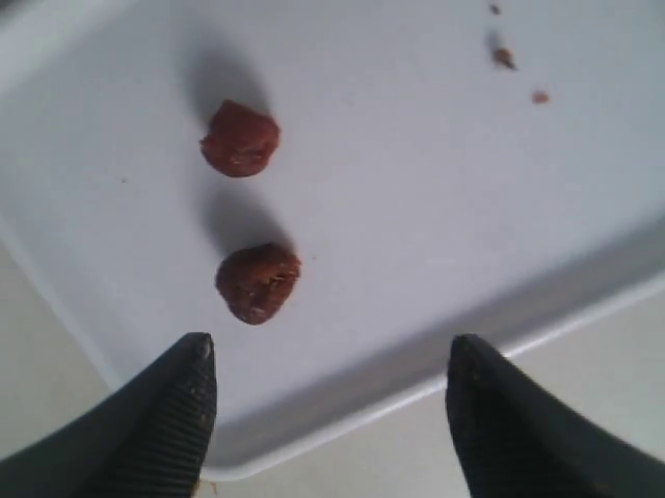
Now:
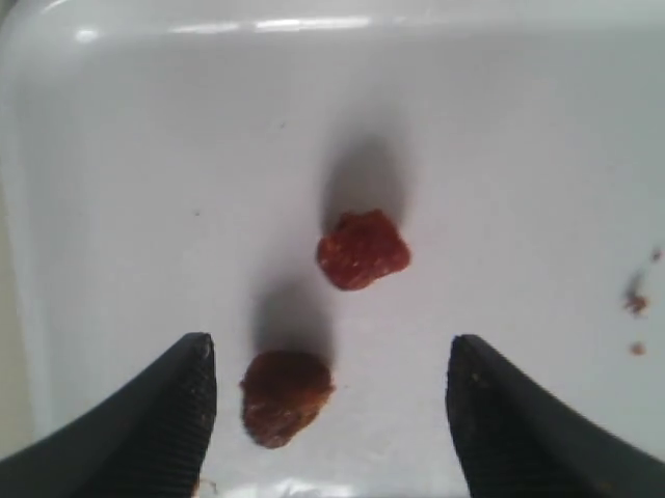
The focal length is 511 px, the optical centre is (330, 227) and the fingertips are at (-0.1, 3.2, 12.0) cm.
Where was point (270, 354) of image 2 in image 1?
[232, 257]
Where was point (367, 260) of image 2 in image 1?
[245, 145]
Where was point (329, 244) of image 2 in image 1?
[207, 146]
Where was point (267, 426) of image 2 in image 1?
[249, 306]
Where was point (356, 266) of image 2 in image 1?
[238, 152]
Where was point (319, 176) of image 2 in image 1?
[186, 103]
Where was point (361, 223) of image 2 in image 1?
[225, 118]
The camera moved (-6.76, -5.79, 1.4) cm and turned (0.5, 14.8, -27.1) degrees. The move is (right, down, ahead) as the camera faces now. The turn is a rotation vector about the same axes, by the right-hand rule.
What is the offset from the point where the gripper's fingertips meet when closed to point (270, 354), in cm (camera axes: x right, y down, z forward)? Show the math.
Same point in image 1: (232, 257)
Lens distortion: small
Corrected for the turn = (232, 257) rotated by (-0.5, -14.8, 27.1) degrees = (85, 179)
Shift in x = 85 - 270 = -185 px
Pixels from centre = 85 - 330 = -245 px
Depth = (focal length × move right - pixels from centre × move ahead) / shift = (511 × (-6.76) - (-245) × 1.4) / (-185) = (-3454.36 - (-343)) / (-185) = -3111.36 / (-185) = 16.8 cm
Right of the camera = (x - centre x) × depth / focal length = (270 - 330) × 16.8 / 511 = -2.0 cm
Down from the camera = (y - centre y) × depth / focal length = (354 - 227) × 16.8 / 511 = 4.2 cm
From the fingertips = (right, down, depth) - fingertips = (-2.0, 4.2, 16.8) - (-0.1, 3.2, 12.0) = (-1.9, 1.0, 4.8) cm
Between the fingers? no
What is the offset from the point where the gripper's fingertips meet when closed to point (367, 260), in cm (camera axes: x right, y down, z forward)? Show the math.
Same point in image 1: (245, 145)
Lens distortion: small
Corrected for the turn = (245, 145) rotated by (-0.5, -14.8, 27.1) degrees = (156, 80)
Shift in x = 156 - 367 = -211 px
Pixels from centre = 156 - 330 = -174 px
Depth = (focal length × move right - pixels from centre × move ahead) / shift = (511 × (-6.76) - (-174) × 1.4) / (-211) = (-3454.36 - (-243.6)) / (-211) = -3210.76 / (-211) = 15.2 cm
Right of the camera = (x - centre x) × depth / focal length = (367 - 330) × 15.2 / 511 = 1.1 cm
Down from the camera = (y - centre y) × depth / focal length = (260 - 227) × 15.2 / 511 = 1.0 cm
From the fingertips = (right, down, depth) - fingertips = (1.1, 1.0, 15.2) - (-0.1, 3.2, 12.0) = (1.2, -2.2, 3.2) cm
Between the fingers? no
